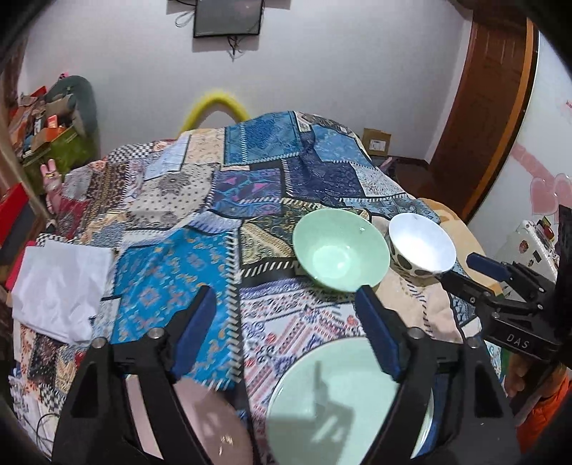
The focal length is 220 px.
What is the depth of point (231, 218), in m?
0.41
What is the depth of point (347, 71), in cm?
124.4
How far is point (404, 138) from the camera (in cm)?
179.2
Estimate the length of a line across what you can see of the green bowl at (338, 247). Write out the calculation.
True size ~ 14.6 cm
Edge pixels: (299, 221), (381, 279)
Size in pixels = sqrt((381 - 299)**2 + (279 - 221)**2) = 100 px
